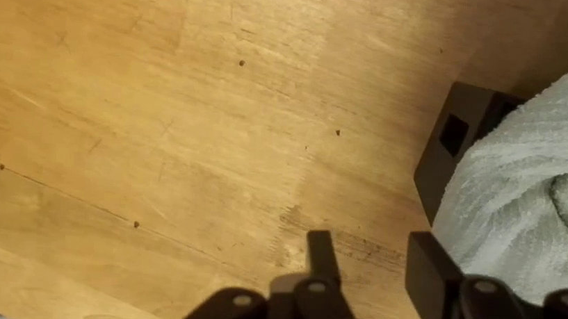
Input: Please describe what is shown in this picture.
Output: The picture shows a worn, light-brown wooden surface viewed from above, with dark gripper fingers at the bottom edge and a white, textured cloth partly covering a dark object at the right.
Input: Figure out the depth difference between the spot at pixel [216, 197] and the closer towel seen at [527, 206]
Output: 17.5 cm
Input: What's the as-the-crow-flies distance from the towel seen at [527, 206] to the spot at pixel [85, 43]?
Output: 35.0 cm
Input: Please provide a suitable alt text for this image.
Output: A dark gripper above a wooden surface, near a white cloth and a dark object.
